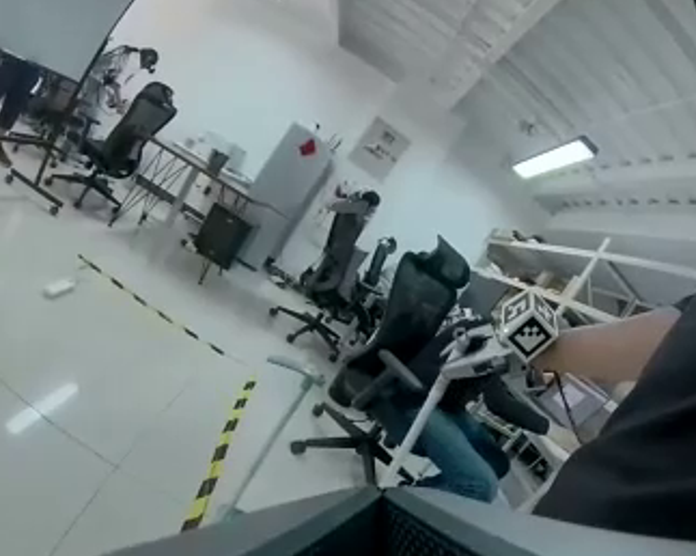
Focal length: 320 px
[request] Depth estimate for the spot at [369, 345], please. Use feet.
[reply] Around 4.5 ft
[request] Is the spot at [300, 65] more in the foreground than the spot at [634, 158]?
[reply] No
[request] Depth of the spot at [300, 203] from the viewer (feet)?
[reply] Around 11.1 ft
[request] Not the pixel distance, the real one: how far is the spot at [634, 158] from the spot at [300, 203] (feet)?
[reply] Around 10.3 ft
